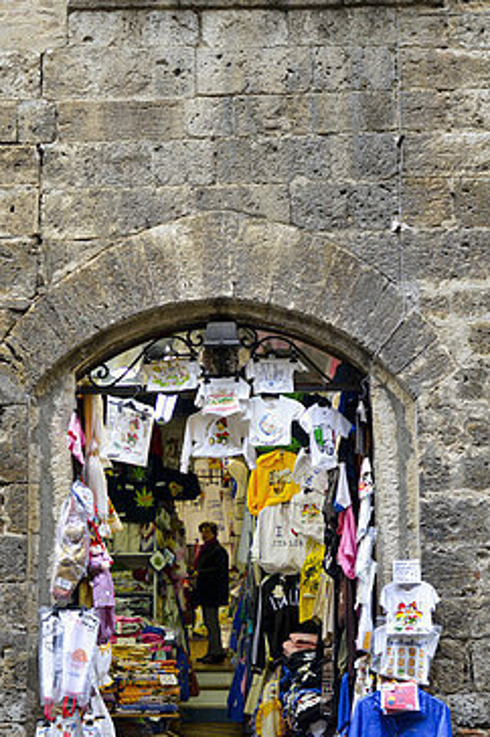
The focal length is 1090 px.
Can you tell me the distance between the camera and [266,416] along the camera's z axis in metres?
5.49

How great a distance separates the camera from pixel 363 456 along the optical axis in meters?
5.48

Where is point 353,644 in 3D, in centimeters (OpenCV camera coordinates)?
(56, 142, 549)

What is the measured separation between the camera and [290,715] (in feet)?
20.3

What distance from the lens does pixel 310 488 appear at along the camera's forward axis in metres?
6.46

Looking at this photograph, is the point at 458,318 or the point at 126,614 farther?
the point at 126,614

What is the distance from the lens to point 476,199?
5.35m

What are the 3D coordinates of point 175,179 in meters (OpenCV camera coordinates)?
(-0.34, -0.91, 5.34)

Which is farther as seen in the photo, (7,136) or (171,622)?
(171,622)

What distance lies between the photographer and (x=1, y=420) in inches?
201

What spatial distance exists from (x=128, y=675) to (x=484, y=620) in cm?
273

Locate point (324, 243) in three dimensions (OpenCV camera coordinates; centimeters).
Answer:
(38, -59, 527)

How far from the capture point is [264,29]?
549 cm

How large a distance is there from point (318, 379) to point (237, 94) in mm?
1469

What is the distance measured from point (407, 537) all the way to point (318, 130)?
2.02m

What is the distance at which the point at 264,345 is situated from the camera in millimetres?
5563

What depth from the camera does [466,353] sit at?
5.23 metres

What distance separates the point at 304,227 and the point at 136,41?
4.13ft

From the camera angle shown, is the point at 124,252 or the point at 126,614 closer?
the point at 124,252

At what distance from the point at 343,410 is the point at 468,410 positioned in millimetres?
803

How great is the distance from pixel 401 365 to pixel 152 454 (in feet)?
8.87
